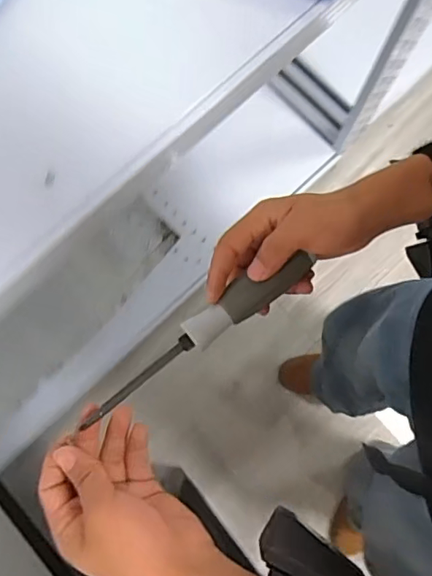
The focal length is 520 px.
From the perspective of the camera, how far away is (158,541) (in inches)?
12.86

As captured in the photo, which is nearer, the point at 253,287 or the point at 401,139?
the point at 253,287

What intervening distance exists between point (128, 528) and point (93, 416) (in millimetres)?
76

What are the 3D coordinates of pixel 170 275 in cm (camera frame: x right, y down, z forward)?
(-10.6, -3.1, 122.1)

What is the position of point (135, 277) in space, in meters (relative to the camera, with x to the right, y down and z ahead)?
(-0.176, -0.026, 1.144)

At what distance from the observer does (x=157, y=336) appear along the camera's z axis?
129.4 centimetres

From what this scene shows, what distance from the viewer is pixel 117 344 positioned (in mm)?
1245

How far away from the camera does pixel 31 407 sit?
118.6 centimetres

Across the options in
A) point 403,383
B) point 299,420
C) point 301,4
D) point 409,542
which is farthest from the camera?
point 299,420

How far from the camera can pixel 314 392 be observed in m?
1.274

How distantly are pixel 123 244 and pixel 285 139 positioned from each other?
0.471m

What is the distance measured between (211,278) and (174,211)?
2.844ft

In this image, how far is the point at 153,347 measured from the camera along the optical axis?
1.293m

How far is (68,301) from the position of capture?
43.74 inches

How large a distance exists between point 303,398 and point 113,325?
48.4 centimetres

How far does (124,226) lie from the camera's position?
1061mm

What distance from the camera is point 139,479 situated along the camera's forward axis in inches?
15.35

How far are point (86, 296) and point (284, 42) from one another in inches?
30.59

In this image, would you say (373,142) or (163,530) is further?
(373,142)

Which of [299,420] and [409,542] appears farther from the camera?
[299,420]

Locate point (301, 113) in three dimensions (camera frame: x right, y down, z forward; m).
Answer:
(0.208, -0.423, 1.222)

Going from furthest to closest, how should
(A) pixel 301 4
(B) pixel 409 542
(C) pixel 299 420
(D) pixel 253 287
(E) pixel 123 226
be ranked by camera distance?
(C) pixel 299 420, (E) pixel 123 226, (B) pixel 409 542, (A) pixel 301 4, (D) pixel 253 287

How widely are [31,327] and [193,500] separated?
0.523m
